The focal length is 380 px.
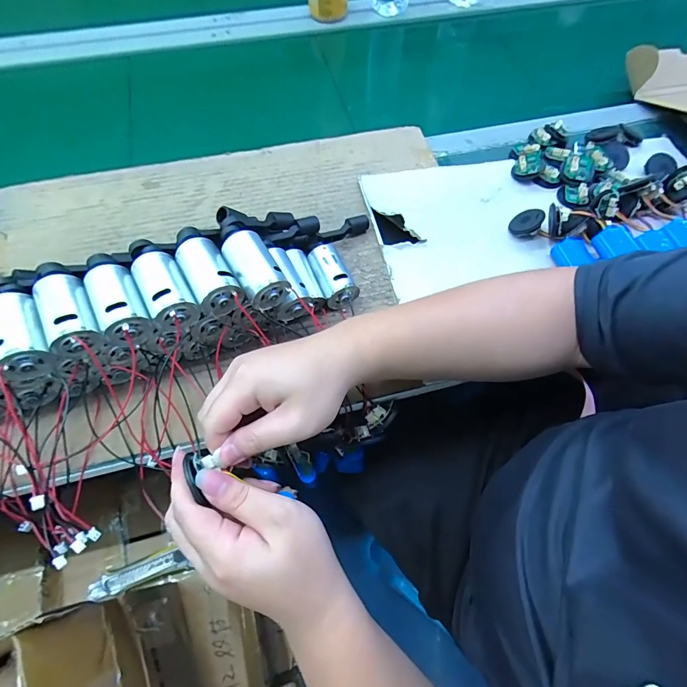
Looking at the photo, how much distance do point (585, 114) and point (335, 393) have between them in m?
0.591

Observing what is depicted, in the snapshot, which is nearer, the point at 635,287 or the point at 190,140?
the point at 635,287

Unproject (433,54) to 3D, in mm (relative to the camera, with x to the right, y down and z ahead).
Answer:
(169, -540, 710)

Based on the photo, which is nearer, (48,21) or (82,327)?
(82,327)

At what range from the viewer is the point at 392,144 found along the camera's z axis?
493mm

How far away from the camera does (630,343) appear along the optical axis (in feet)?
0.899

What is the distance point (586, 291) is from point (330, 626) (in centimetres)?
30.4

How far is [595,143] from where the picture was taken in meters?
0.489

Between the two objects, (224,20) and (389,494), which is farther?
(224,20)

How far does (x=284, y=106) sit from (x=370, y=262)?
535 millimetres

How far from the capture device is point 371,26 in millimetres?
654

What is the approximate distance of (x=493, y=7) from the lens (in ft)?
2.233

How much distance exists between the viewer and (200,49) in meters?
0.621

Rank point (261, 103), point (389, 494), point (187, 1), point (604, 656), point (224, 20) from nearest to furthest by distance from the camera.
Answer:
point (604, 656) < point (389, 494) < point (224, 20) < point (261, 103) < point (187, 1)

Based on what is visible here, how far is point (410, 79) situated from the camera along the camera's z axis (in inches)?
29.79

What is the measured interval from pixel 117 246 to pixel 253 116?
0.504m

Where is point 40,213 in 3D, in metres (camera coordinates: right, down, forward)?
(-0.348, -0.149, 0.437)

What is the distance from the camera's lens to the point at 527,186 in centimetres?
48.2

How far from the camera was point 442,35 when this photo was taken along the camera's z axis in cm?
68.7

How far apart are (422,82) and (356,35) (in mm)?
175

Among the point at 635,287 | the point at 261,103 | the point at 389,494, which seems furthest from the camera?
the point at 261,103

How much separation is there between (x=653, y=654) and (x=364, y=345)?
22.3 centimetres

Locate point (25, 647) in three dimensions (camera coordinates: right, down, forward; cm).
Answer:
(-22.9, 21.9, 27.4)
